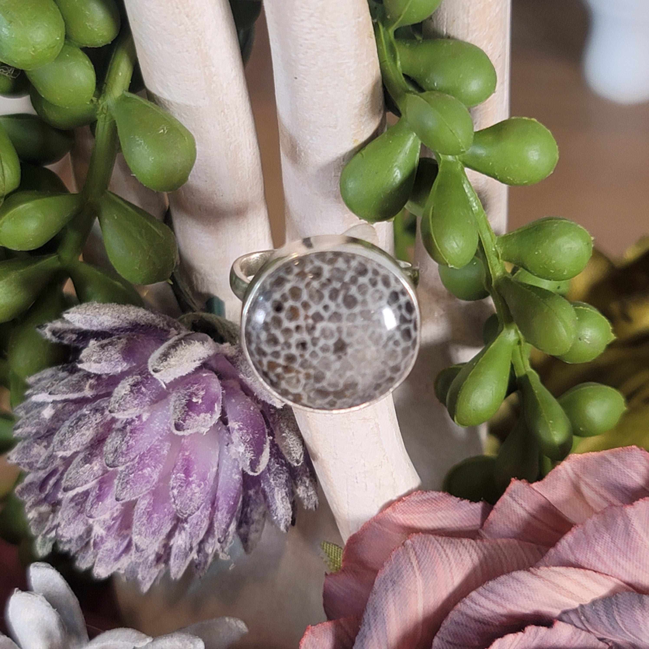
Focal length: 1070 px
Depth to the pink fabric petal located at (x=389, y=538), please. Write numbers in words.
five inches
How far is the plant stem located at (x=101, y=149) to the purple flower petal located at (x=227, y=492)? Write numbers in words.
two inches
Does the fuzzy flower bud located at (x=153, y=448) fit in 1.9 inches of space side to side? Write 1 for yes and 0 for no.
1
Can you tell how far the silver ring located at (x=328, y=320) is from the camera? Write numbers in words.
four inches
